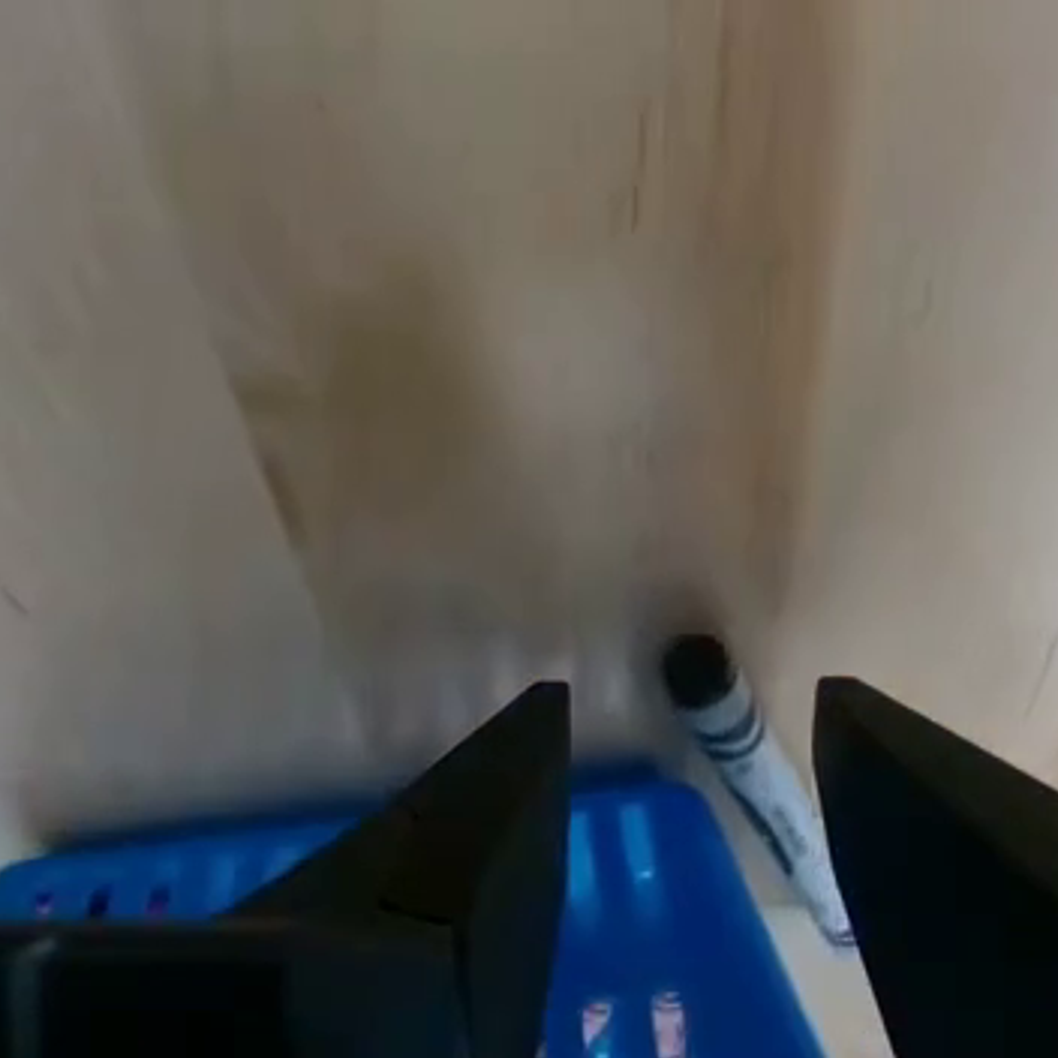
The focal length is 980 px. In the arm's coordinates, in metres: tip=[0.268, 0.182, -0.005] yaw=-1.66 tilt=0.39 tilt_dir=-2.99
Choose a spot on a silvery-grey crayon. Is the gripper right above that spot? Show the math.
Silvery-grey crayon: pixel (716, 707)
Spot straight below the gripper: (701, 689)
Offset right in the picture: about 0.001 m
Offset up in the picture: about -0.003 m
Picture right, in the arm's axes = (cos(yaw), sin(yaw)) = (cos(-1.66), sin(-1.66)) = (-0.089, -0.996)
Picture up, in the arm's axes = (-sin(yaw), cos(yaw)) = (0.996, -0.089)
Move = offset right * picture right + offset up * picture up = 0.001 * (-0.089, -0.996) + (-0.003) * (0.996, -0.089) = (-0.003, -0.001) m
Target = tip + move = (0.268, 0.182) + (-0.003, -0.001) = (0.265, 0.181) m
Distance to move = sqrt((-0.003)^2 + (-0.001)^2) = 0.003 m
Lined up (within 0.02 m)? 0.003 < 0.02, so yes
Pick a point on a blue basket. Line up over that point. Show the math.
Blue basket: pixel (668, 978)
Spot straight below the gripper: (701, 689)
Offset right in the picture: about -0.006 m
Offset up in the picture: about -0.019 m
Picture right, in the arm's axes = (cos(yaw), sin(yaw)) = (cos(-1.66), sin(-1.66)) = (-0.089, -0.996)
Picture up, in the arm's axes = (-sin(yaw), cos(yaw)) = (0.996, -0.089)
Move = offset right * picture right + offset up * picture up = -0.006 * (-0.089, -0.996) + (-0.019) * (0.996, -0.089) = (-0.018, 0.008) m
Target = tip + move = (0.268, 0.182) + (-0.018, 0.008) = (0.250, 0.190) m
Distance to move = sqrt((-0.018)^2 + 0.008^2) = 0.01970 m
Lined up before the move (within 0.02 m)? 0.01970 < 0.02, so yes
